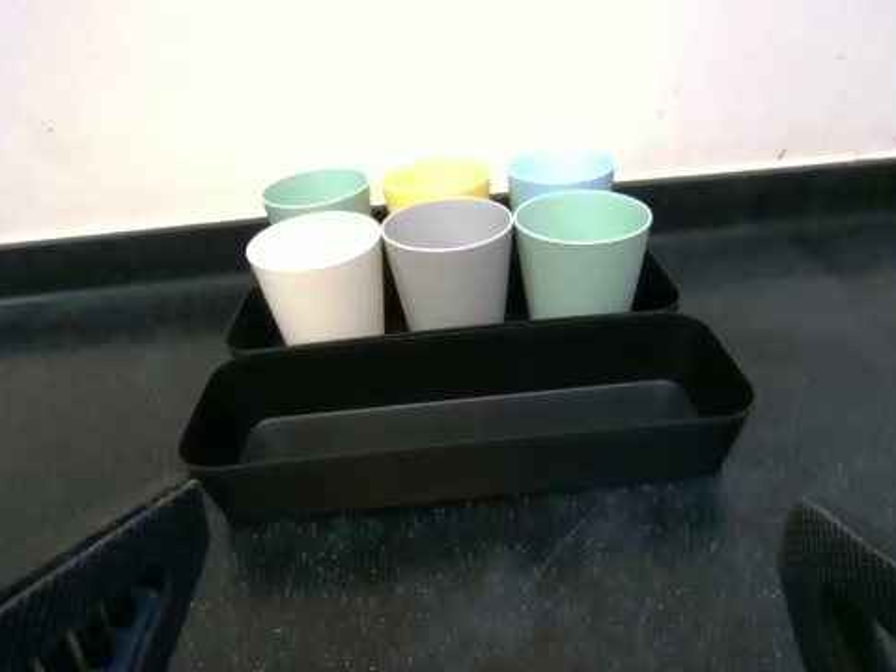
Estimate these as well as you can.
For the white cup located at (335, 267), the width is 7 cm.
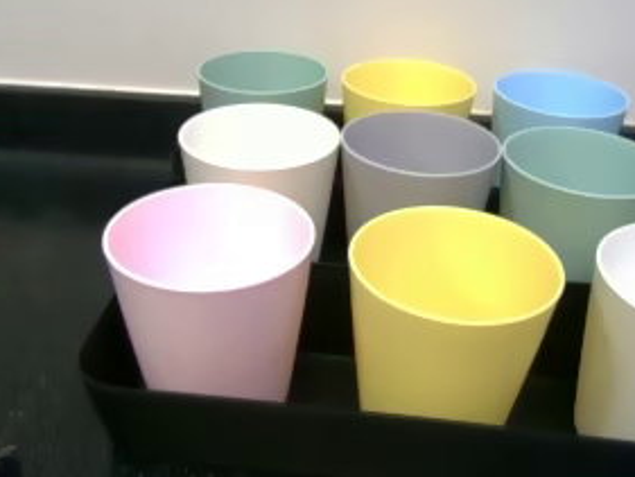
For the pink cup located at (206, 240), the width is 7 cm.
